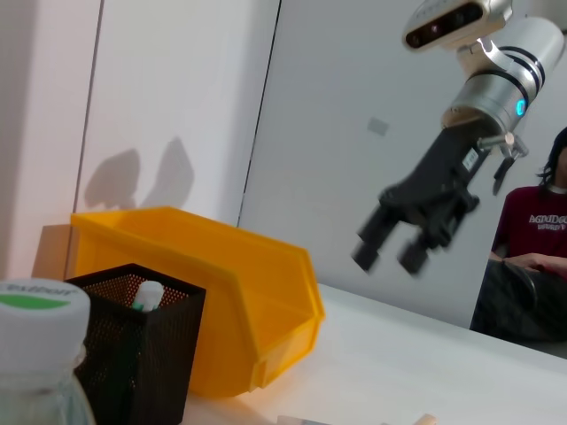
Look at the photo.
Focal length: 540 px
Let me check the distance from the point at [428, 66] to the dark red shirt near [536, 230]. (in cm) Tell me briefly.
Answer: Looks like 142.6 centimeters.
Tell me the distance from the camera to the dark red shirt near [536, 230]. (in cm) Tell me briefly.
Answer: 197.4 centimeters, roughly.
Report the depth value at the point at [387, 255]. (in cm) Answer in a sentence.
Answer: It's roughly 81.9 centimeters from the lens.
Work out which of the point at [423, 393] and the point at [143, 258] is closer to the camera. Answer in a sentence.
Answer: The closer one is the point at [143, 258].
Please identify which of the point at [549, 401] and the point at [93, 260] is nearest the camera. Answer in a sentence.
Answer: Pretty sure it's the point at [93, 260].
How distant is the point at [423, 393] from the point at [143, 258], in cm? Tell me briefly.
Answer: Somewhere around 30.5 centimeters.
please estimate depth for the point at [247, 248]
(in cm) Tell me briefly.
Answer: 55.0 centimeters.
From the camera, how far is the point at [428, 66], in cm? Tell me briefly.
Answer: About 77.5 centimeters.
